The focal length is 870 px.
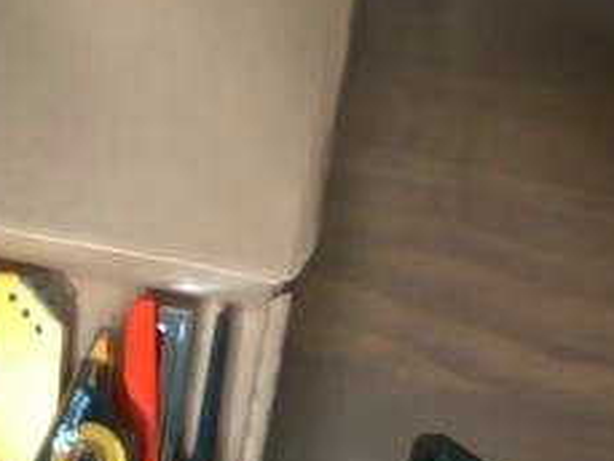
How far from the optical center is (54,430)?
320 mm

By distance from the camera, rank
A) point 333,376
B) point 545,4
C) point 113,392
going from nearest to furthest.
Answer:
point 113,392 → point 333,376 → point 545,4

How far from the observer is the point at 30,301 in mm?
340

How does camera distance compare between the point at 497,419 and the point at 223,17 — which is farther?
the point at 497,419

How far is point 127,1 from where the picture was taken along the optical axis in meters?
0.286

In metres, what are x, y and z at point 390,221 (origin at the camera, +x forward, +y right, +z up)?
(0.370, 0.032, 0.004)

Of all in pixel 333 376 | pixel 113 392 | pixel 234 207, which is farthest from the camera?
pixel 333 376

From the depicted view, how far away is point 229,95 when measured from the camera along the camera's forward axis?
0.912ft

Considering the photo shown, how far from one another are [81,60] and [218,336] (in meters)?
0.127

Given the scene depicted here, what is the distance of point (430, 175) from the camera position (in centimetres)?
37.5

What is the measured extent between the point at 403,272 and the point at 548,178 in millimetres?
70

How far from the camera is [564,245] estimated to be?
1.225ft

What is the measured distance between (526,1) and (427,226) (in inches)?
4.18

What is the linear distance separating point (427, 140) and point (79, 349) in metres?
0.168

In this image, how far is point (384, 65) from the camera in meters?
0.381

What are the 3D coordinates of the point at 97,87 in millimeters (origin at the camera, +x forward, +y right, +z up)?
(277, -68, 47)

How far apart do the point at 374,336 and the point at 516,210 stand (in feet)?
0.252

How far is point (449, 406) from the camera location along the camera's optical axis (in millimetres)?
361

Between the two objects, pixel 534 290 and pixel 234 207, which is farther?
pixel 534 290

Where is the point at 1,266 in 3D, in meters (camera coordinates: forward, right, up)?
(0.351, -0.128, -0.016)

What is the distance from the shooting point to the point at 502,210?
1.227 feet

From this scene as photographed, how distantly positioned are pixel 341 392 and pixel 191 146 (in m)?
0.134

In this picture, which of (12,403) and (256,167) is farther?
(12,403)
